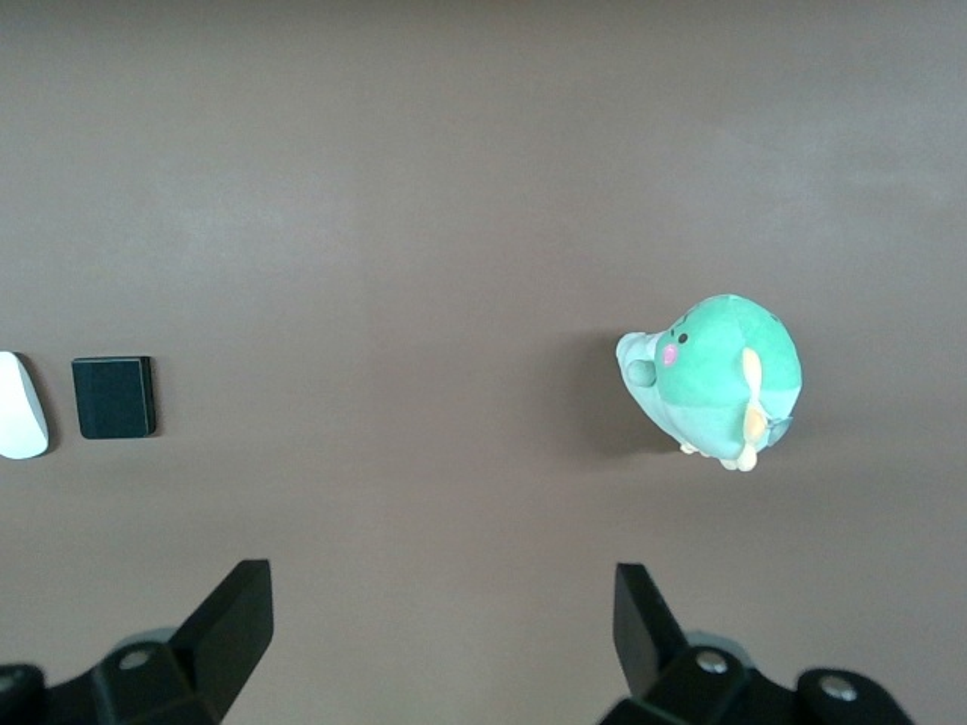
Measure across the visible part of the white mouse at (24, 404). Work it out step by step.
Physical size ≈ 9.4 cm
Edges: (24, 369), (24, 458)
Apparent size = 458 - 369 = 89 px
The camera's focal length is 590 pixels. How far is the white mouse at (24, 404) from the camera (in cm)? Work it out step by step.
Depth = focal length · physical size / apparent size = 590 · 9.4 / 89 = 62.3 cm
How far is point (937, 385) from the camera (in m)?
0.592
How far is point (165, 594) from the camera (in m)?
0.640
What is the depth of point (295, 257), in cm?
58.9
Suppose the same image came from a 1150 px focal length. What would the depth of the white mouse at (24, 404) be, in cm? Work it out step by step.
Depth = focal length · physical size / apparent size = 1150 · 9.4 / 89 = 121.5 cm
